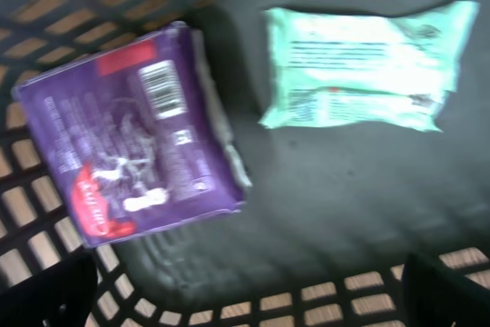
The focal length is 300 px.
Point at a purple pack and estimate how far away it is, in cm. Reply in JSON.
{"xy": [128, 144], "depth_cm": 18.9}
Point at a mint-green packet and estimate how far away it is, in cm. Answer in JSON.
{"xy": [366, 67], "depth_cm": 19.1}
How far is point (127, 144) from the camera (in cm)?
18.9
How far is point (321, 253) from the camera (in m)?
0.253
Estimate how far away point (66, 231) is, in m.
0.224
